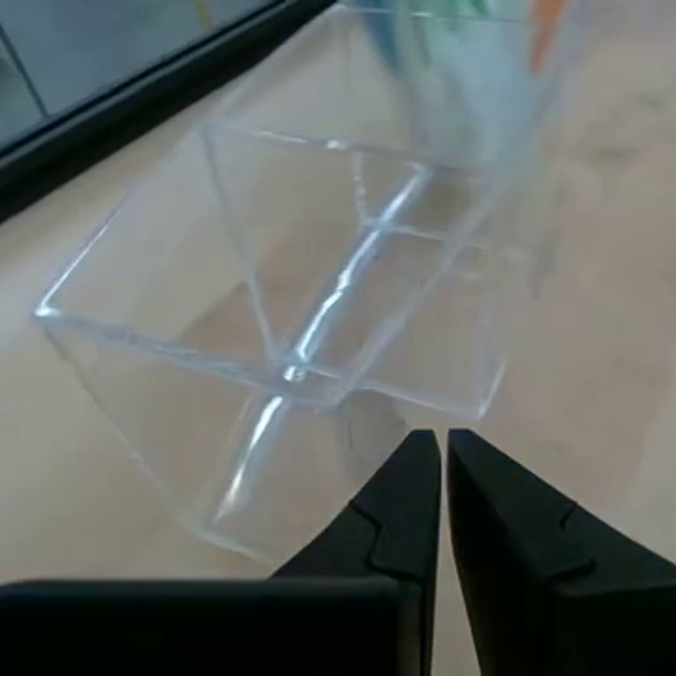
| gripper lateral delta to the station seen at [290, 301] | left by 42mm |
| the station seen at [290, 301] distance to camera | 210mm |
